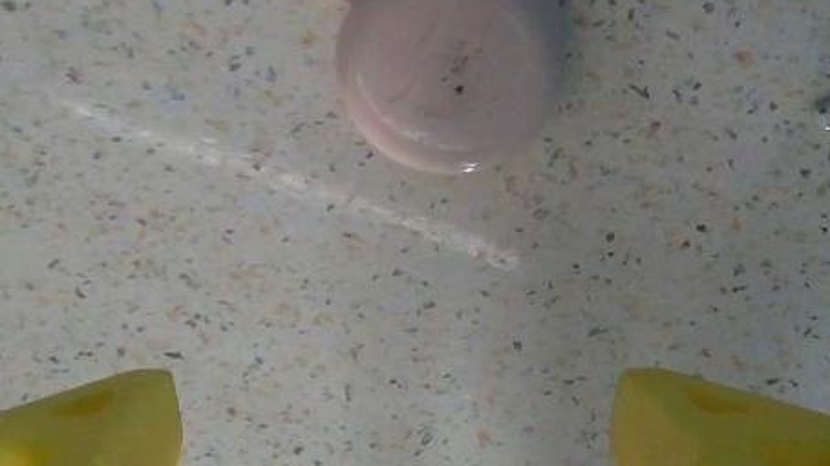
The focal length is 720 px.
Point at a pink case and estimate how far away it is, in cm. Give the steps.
Position in the image: (446, 57)
Edges: (337, 59), (562, 59)
Apparent size = 562 - 337 = 225 px
Physical size ~ 4.7 cm
Distance from the camera = focal length * physical size / apparent size = 720 * 4.7 / 225 = 15.0 cm
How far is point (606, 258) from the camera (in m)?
0.178
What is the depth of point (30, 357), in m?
0.229
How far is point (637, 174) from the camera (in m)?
0.169
